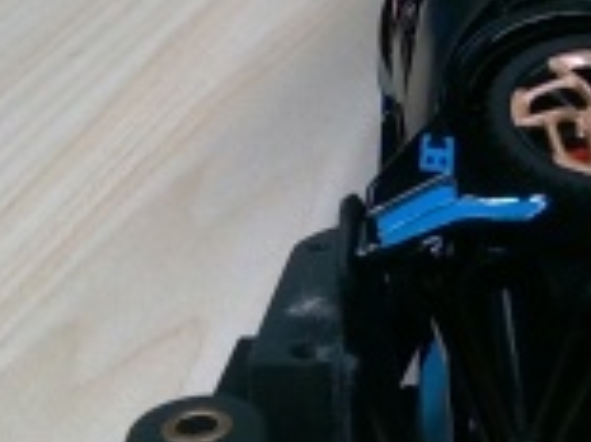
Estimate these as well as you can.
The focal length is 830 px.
the surface at 554,440-to-surface at 62,93 depth gap - 12.7 cm
the surface at 123,268 distance from viewpoint - 16.3 cm
camera proximity the surface at 150,211 vs the black toy car at pixel 520,139 - The black toy car at pixel 520,139
depth order the surface at 268,401 vs the surface at 101,280 - farther - The surface at 101,280
the surface at 566,432 observed depth - 7.4 cm
